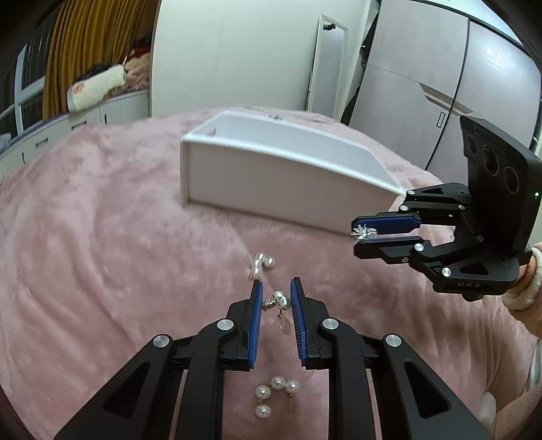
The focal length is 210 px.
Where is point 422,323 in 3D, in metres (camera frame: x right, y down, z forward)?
(0.196, 0.118, 0.202)

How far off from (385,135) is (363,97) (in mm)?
448

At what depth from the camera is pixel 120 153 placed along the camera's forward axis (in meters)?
0.32

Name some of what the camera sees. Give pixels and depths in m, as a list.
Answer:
- gold drop (279,300): 0.155 m
- pink blanket (102,237): 0.182 m
- white box (271,183): 0.247 m
- brooch (364,232): 0.151 m

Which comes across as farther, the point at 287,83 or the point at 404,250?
the point at 287,83

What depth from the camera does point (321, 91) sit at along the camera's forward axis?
1489 millimetres

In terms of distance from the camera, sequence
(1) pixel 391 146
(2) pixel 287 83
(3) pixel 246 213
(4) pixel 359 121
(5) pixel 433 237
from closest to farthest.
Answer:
(3) pixel 246 213 < (5) pixel 433 237 < (2) pixel 287 83 < (1) pixel 391 146 < (4) pixel 359 121

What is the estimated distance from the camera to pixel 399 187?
0.24 metres

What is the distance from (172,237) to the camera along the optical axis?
209mm

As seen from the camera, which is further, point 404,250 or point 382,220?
point 382,220

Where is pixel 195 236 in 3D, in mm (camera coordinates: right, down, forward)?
(-87, 3, 223)

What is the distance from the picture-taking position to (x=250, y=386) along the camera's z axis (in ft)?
0.41

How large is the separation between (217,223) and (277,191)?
0.277 ft

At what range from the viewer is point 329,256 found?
0.842ft

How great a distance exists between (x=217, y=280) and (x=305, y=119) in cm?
75.3

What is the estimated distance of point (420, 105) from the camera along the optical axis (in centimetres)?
113.3

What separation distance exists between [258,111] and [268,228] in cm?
61.9

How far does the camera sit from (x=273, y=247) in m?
0.25
